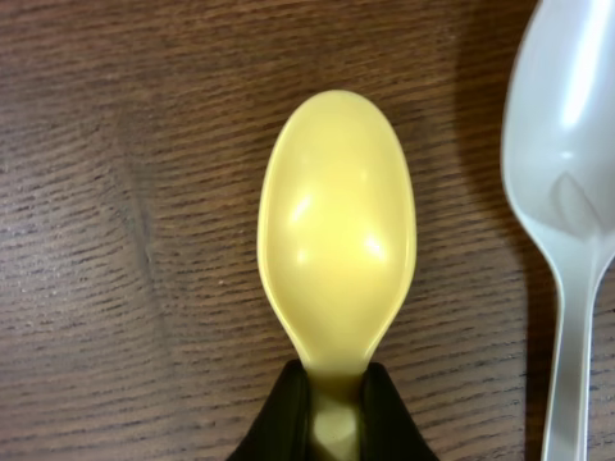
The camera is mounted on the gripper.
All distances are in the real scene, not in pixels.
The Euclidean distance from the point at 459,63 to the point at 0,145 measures 10.6 cm.
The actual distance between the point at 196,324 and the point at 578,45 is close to 10.2 cm.
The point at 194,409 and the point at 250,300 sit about 3.0 cm from each other.
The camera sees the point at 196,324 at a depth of 10.0 cm.
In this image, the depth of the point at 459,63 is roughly 9.3 cm.
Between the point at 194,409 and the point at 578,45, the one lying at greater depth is the point at 194,409.
